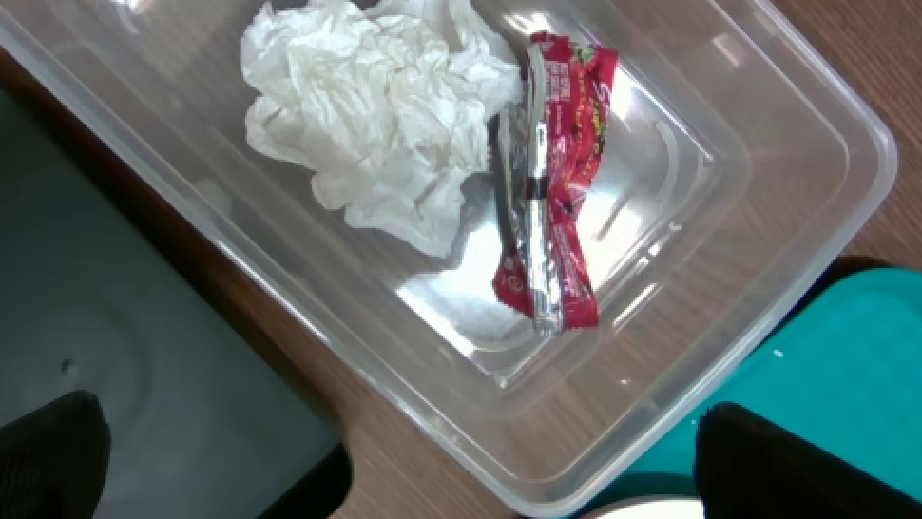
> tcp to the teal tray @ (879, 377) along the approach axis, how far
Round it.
18 centimeters
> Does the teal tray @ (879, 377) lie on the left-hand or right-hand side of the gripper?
right
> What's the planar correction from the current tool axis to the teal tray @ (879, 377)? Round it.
right by 25 centimeters; down by 15 centimeters
